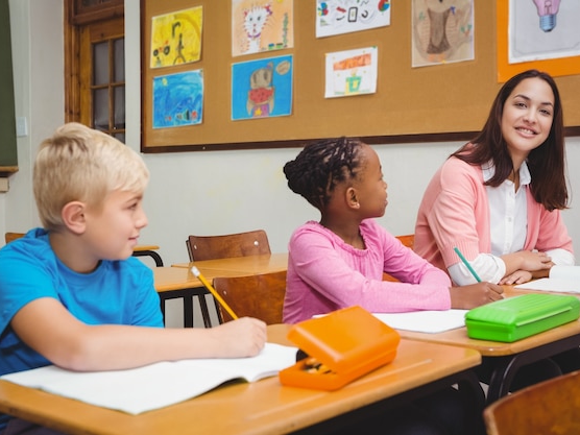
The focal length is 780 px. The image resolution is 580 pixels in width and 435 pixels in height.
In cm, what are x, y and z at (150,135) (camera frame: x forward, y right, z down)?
(467, -84, -50)

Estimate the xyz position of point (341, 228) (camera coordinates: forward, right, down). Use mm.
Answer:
(1875, 124, 28)

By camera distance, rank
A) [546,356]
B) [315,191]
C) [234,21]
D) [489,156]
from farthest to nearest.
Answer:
[234,21] → [489,156] → [315,191] → [546,356]

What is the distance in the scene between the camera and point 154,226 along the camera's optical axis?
4.77m

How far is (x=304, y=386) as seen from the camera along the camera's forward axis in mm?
1017

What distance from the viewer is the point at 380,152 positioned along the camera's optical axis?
3.63m

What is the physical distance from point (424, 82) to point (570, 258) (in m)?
1.22

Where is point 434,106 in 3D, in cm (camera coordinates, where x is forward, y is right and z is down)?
(340, 63, -48)

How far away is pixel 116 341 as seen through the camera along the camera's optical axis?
112 centimetres

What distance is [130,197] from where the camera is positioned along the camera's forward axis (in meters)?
1.29

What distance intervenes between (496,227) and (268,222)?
1.90 metres

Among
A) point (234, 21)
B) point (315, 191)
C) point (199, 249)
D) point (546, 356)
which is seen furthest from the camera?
point (234, 21)

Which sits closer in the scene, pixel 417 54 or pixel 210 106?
pixel 417 54

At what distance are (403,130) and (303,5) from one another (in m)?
0.87

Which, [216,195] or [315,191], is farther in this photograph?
[216,195]

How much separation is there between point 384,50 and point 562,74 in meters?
0.85

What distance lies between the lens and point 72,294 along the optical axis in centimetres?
130

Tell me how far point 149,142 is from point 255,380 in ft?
12.4

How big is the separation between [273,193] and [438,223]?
74.3 inches

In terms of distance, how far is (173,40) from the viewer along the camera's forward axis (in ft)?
14.7

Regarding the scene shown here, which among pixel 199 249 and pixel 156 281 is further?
pixel 199 249

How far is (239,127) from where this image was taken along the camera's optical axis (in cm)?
418

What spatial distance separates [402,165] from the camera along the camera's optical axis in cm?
357
